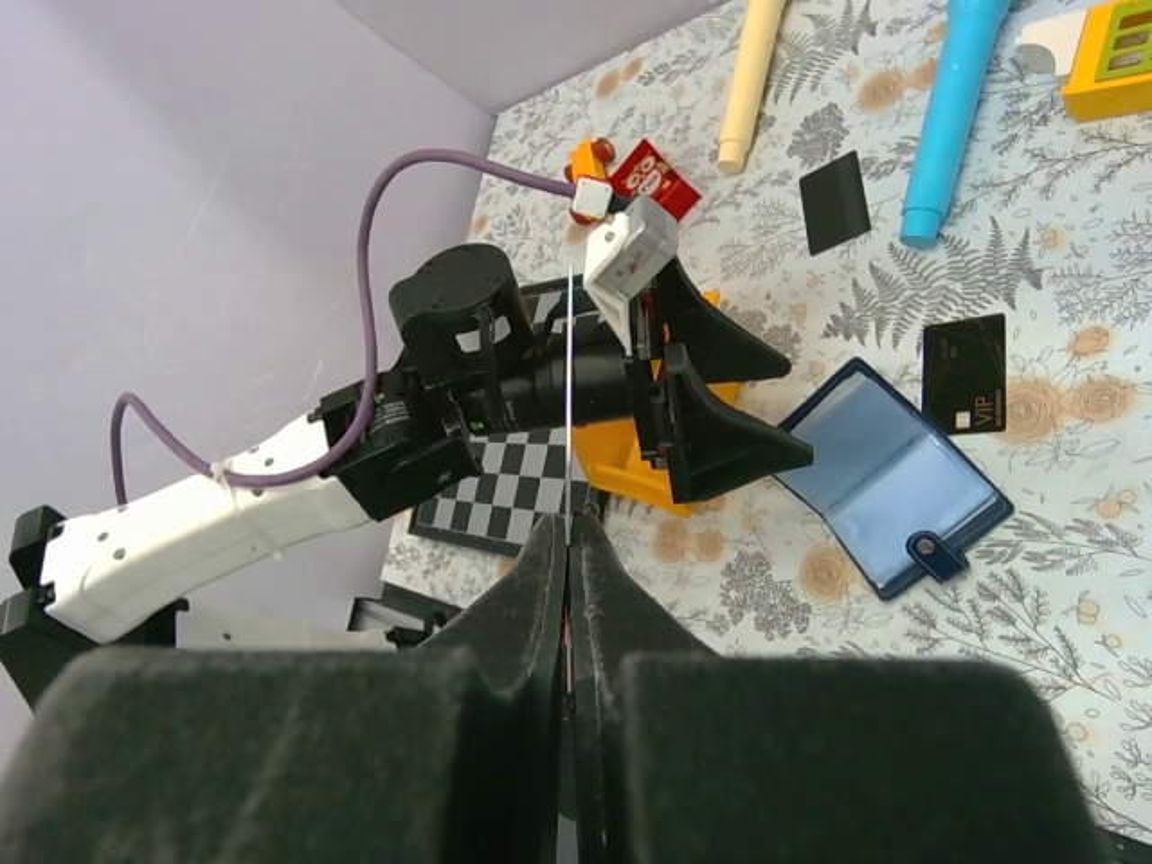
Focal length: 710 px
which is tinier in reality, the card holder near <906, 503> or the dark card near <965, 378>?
the dark card
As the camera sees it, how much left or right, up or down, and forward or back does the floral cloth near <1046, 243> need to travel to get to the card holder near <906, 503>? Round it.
left by 4 inches, then down by 7 inches, then forward by 0 inches
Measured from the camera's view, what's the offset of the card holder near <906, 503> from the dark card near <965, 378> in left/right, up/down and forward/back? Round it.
left by 2 inches, then down by 3 inches, then back by 0 inches
